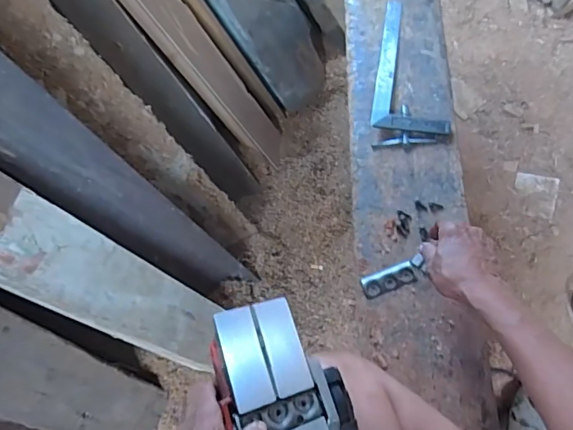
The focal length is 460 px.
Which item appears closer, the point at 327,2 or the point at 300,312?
the point at 300,312

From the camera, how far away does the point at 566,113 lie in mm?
1330

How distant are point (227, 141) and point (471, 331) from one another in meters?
0.804

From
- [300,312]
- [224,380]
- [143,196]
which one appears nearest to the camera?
[224,380]

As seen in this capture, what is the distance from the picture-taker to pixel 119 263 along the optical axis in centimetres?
82.9

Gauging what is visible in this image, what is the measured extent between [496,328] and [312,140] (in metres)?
1.005

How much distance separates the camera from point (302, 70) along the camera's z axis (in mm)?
1389

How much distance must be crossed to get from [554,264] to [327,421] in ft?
3.410

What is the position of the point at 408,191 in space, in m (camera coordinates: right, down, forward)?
(0.195, -0.038, 0.712)

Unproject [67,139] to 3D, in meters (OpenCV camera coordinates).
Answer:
(-0.330, -0.116, 0.760)

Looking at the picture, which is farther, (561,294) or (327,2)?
(327,2)

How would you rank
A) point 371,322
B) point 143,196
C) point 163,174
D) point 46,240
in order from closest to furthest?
1. point 371,322
2. point 46,240
3. point 143,196
4. point 163,174

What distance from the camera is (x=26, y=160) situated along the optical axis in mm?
729

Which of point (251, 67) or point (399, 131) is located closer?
point (399, 131)

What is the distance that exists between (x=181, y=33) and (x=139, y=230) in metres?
0.459

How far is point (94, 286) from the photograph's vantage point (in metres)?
0.780

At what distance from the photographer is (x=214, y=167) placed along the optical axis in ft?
3.805

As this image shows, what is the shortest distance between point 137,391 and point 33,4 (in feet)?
2.225

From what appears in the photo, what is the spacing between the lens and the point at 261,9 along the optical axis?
120.7cm

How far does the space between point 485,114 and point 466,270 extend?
1.052m

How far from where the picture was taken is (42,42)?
76.9 centimetres

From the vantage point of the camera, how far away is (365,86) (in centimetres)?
81.2

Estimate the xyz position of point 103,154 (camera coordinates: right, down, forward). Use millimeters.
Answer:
(-294, -100, 805)
